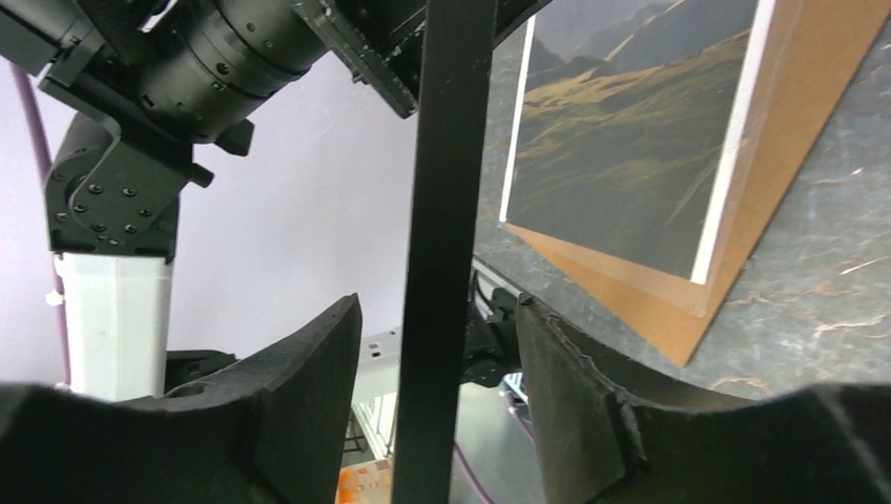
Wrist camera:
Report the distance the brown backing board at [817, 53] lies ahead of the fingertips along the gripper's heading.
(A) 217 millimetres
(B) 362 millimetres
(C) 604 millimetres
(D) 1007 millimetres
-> A
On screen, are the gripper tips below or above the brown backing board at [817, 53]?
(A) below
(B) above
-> A
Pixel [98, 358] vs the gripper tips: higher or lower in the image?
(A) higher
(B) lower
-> B
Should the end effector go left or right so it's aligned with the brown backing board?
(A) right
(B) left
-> A
